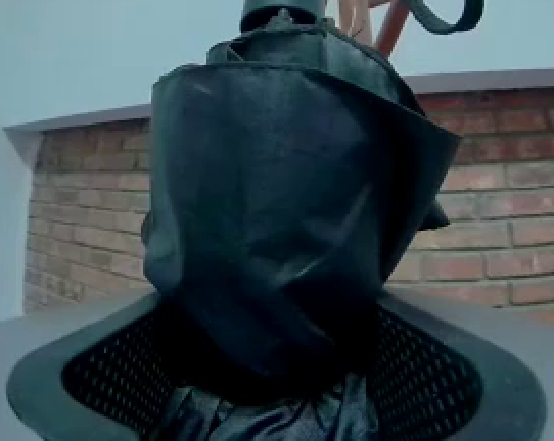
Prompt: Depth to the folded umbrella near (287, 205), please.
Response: Approx. 7.0 centimeters

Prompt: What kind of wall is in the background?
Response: A brick wall with a pale band above it.

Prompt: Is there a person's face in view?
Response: No, there isn't.

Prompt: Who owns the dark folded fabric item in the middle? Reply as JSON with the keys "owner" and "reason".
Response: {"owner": null, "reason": "The photo doesn't show who it belongs to, so I can't tell."}

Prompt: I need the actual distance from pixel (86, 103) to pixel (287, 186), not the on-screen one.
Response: Approx. 86.2 centimeters

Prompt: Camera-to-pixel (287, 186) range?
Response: Approx. 6.9 centimeters

